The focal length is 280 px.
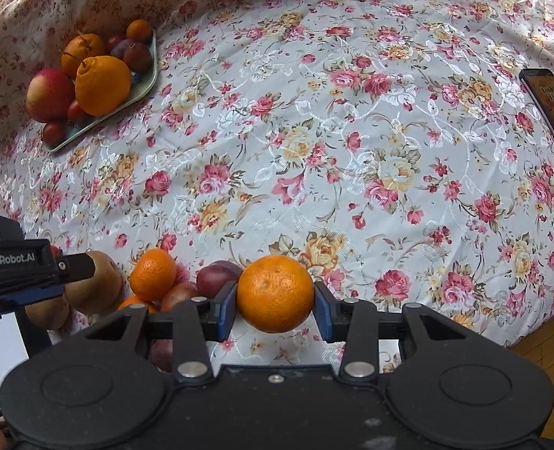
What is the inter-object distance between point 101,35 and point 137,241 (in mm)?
301

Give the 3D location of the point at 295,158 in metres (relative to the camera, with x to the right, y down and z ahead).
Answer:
(0.015, -0.053, 0.221)

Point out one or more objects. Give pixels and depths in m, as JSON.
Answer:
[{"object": "floral cloth", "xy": [346, 158], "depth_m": 0.215}, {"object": "mandarin", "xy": [275, 299], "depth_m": 0.109}]

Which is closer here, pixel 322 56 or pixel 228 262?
pixel 228 262

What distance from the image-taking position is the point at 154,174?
23.2cm

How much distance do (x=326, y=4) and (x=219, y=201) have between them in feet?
0.897

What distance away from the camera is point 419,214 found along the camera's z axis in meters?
0.196

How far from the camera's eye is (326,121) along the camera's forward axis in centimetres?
22.4

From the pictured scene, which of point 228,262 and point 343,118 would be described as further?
point 343,118

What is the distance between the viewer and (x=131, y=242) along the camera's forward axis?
0.743ft

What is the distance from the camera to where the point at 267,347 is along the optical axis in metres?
0.186

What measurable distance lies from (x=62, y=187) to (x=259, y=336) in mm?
272

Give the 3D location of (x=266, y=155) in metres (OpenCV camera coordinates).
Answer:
(-0.008, -0.056, 0.225)

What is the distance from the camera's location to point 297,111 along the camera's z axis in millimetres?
230

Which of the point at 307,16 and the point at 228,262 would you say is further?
the point at 307,16

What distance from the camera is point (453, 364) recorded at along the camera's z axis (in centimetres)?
5.1

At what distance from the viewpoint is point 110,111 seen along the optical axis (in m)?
0.253

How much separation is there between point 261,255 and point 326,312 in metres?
0.114
